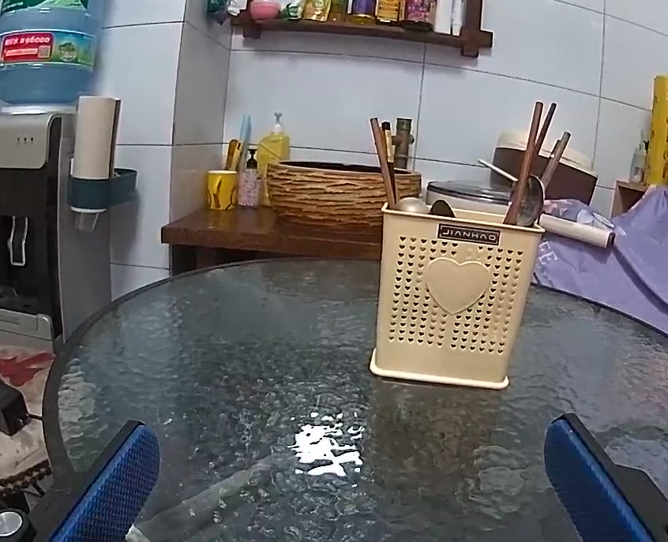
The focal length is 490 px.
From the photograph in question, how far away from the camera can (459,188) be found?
1.072 m

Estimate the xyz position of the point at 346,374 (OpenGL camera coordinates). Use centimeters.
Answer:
(1.1, -9.8, -45.3)

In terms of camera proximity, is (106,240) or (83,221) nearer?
(83,221)

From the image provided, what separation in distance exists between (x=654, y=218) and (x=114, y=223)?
4.658 feet

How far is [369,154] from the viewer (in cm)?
144.9

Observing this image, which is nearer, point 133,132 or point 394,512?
point 394,512

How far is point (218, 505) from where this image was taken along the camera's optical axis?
0.878ft

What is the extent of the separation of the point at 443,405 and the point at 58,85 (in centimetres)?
99.1

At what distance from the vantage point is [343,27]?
50.23 inches

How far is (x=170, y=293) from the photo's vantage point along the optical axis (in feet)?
2.080

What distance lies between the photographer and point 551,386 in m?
0.444

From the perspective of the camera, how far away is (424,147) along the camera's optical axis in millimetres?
1434

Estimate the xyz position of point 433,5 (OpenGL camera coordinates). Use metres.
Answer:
(0.280, 0.768, -1.225)

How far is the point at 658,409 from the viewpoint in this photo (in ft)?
1.302

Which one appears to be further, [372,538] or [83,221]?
[83,221]

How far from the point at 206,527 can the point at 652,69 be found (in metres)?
1.784

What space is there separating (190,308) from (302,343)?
0.165m

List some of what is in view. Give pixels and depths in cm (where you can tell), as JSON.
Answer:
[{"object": "water dispenser", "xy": [21, 226]}, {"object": "cream perforated utensil holder", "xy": [451, 297], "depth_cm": 41.8}, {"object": "wooden side table", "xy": [234, 229], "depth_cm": 109.6}, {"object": "round glass table", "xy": [273, 381]}]
